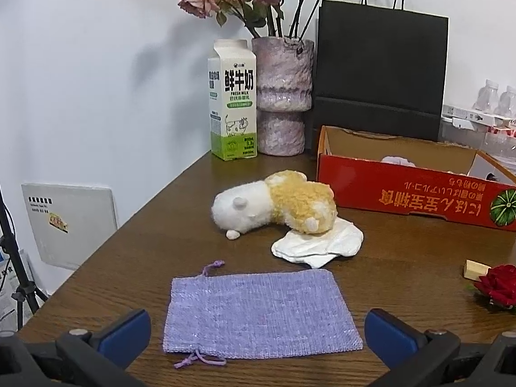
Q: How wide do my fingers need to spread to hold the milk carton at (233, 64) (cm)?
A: 8.8 cm
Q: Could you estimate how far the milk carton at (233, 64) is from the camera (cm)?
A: 55.2 cm
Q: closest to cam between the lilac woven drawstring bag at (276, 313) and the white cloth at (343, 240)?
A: The lilac woven drawstring bag
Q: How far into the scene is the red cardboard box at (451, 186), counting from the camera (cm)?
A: 39.1 cm
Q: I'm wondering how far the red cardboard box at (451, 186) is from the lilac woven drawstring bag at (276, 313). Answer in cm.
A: 30.4 cm
